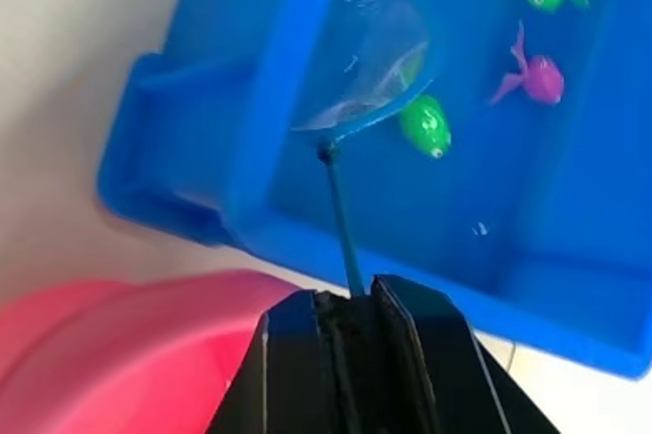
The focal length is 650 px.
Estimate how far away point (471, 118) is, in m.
0.255
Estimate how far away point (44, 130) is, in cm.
17.8
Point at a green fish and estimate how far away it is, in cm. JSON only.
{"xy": [426, 127], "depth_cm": 22.8}
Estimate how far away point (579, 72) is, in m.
0.276
